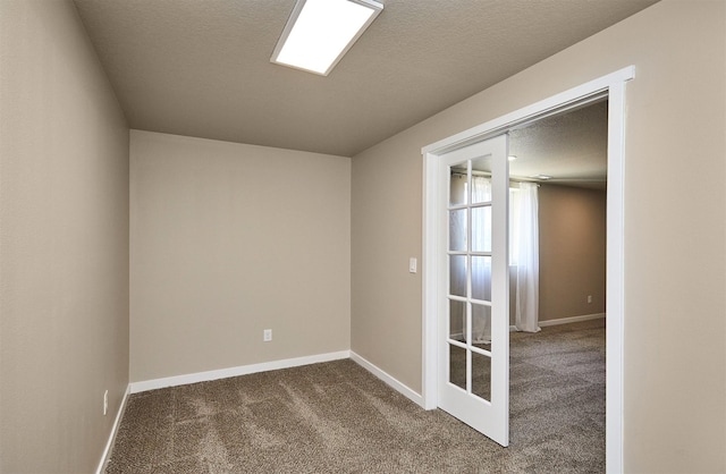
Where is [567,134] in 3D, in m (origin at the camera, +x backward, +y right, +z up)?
(-3.55, 1.91, 0.96)

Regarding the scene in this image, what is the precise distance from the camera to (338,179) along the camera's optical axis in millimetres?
4398

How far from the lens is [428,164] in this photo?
3072 millimetres

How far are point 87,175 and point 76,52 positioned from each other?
1.92 ft

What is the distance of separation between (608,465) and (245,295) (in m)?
3.21

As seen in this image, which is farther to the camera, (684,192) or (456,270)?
(456,270)

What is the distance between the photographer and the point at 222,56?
6.82 ft

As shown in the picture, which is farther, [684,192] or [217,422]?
[217,422]

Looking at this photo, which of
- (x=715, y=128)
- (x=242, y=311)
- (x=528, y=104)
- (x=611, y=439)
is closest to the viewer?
(x=715, y=128)

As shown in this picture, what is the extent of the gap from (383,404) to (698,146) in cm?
266

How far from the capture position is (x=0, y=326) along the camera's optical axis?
99cm

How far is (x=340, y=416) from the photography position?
293 cm

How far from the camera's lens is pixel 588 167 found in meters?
4.95

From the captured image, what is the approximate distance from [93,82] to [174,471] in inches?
89.1

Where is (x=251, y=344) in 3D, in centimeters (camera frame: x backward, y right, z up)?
(-392, -115, -111)

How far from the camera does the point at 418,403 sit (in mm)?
3145

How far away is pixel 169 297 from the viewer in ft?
11.7

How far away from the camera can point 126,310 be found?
3262 millimetres

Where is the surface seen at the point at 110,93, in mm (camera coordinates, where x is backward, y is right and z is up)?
(-2508, -1666, 947)

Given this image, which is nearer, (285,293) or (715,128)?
(715,128)

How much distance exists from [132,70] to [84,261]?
116 centimetres

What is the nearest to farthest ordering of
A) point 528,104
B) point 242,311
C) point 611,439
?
1. point 611,439
2. point 528,104
3. point 242,311

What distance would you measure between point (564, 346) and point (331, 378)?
3247 mm
